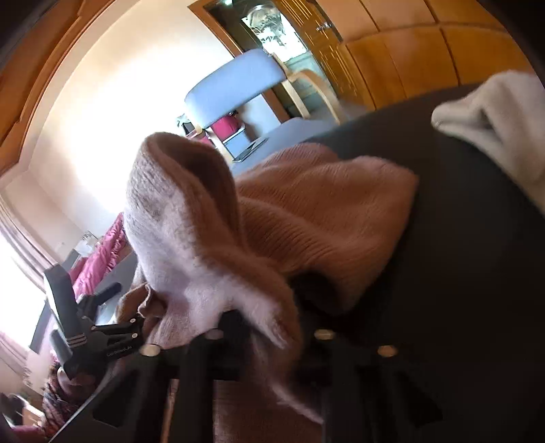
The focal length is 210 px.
The distance between the camera and the spot at (373, 293) comes out to 13.3 cm.
The range from the camera to the spot at (149, 349) is 6.7 cm.
The estimated depth of the spot at (271, 99) from the camera is 207.2 cm.
Of the spot at (209, 266) and the spot at (219, 61), the more remote from the camera is the spot at (219, 61).
